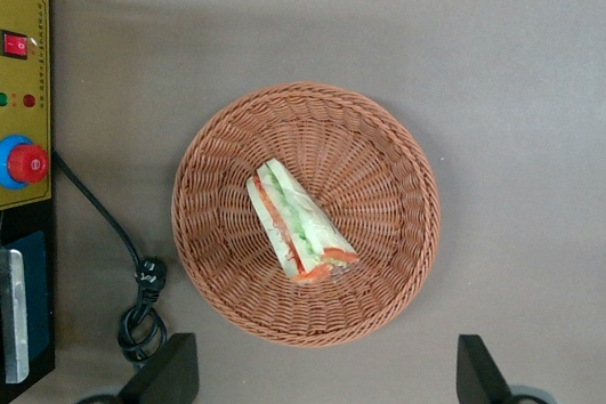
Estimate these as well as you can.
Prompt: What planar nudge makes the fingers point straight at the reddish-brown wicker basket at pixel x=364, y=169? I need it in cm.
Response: Right: 1.5 cm, up: 2.8 cm

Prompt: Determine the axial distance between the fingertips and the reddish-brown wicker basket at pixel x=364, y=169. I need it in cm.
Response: Roughly 35.4 cm

